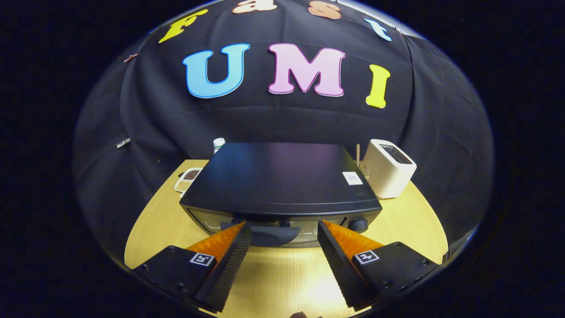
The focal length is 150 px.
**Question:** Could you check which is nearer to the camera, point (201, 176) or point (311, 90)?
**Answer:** point (201, 176)

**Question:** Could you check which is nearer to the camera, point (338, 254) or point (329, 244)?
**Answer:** point (338, 254)

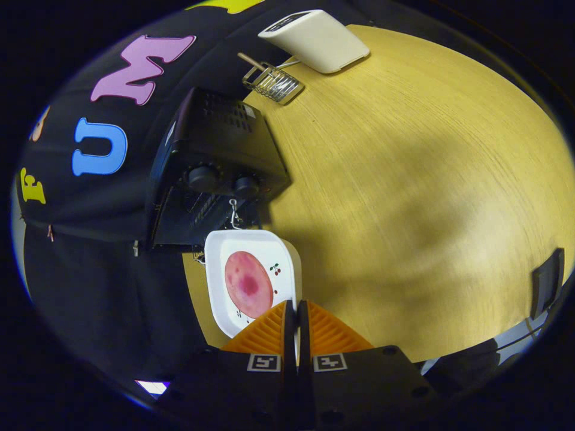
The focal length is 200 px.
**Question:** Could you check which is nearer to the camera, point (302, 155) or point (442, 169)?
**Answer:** point (442, 169)

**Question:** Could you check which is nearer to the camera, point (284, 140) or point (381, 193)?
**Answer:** point (381, 193)

